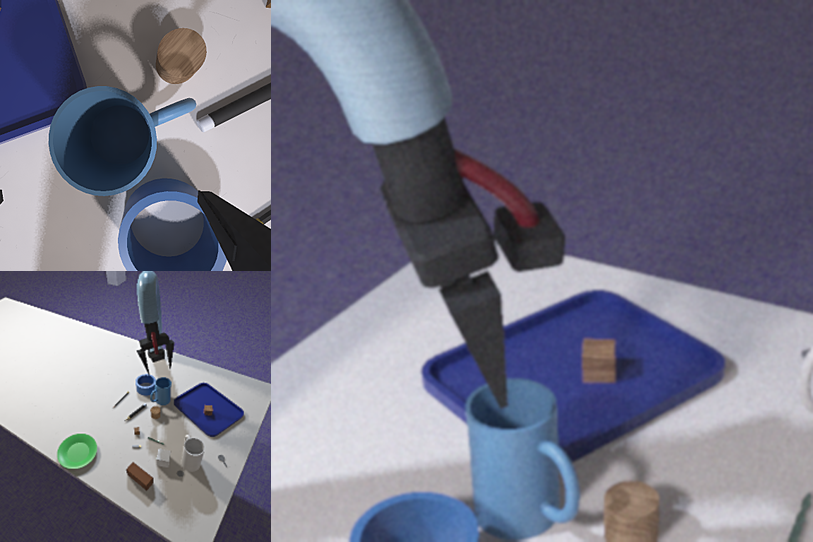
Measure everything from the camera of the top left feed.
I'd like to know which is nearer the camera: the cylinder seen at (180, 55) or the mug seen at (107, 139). The cylinder is closest.
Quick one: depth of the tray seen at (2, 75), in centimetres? Estimated at 24.1 cm.
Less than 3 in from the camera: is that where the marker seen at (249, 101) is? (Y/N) N.
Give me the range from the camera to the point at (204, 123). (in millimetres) That's 224 mm.
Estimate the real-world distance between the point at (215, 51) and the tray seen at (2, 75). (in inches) They're about 8.9 in apart.
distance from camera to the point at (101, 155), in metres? Depth: 0.239 m.
